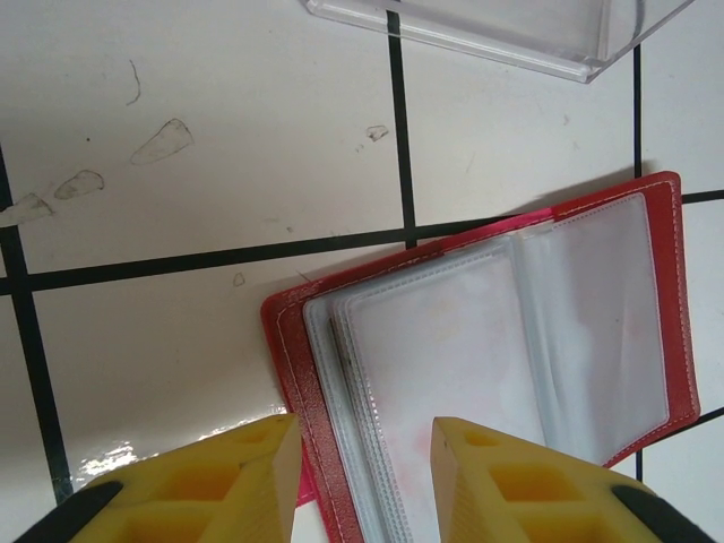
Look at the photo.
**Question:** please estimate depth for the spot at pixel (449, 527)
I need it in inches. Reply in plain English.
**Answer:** The distance from the camera to the spot at pixel (449, 527) comes out to 3.0 in.

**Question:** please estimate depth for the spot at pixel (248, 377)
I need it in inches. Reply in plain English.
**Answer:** The distance from the camera to the spot at pixel (248, 377) comes out to 4.8 in.

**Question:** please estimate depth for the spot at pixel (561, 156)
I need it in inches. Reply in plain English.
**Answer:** The distance from the camera to the spot at pixel (561, 156) comes out to 6.1 in.

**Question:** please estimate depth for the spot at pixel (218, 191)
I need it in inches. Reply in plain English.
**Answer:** The distance from the camera to the spot at pixel (218, 191) comes out to 4.5 in.

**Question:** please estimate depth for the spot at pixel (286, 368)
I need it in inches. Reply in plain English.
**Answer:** The distance from the camera to the spot at pixel (286, 368) comes out to 4.8 in.

